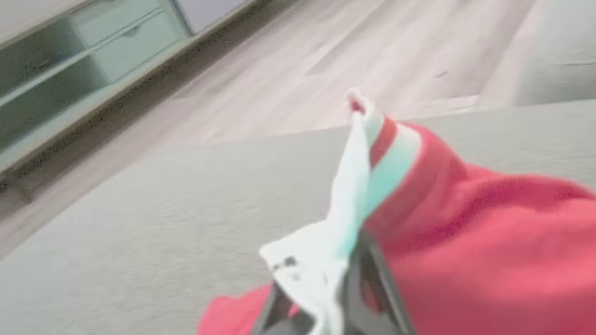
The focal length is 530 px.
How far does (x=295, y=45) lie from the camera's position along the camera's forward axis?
2.275m

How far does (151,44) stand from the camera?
92.22 inches

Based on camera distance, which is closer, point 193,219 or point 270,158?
point 193,219

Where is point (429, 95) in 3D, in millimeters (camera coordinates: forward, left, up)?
(1335, -331, 179)

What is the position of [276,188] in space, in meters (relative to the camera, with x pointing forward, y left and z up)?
(0.381, 0.015, -0.015)

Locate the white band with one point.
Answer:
[328,245]

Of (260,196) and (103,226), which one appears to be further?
(103,226)

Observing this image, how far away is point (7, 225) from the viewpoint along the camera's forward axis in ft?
5.990

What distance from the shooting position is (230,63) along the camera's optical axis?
248.2 cm

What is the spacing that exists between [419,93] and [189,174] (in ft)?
3.226

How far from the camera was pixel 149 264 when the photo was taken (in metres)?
0.363

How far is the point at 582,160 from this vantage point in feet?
0.879

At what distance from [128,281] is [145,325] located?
0.061 meters

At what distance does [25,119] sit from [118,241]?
1.803 m

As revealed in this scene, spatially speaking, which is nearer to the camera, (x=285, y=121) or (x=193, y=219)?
(x=193, y=219)

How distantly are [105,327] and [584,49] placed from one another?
449 mm

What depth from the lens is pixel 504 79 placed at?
125.1cm

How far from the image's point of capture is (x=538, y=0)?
1592 millimetres
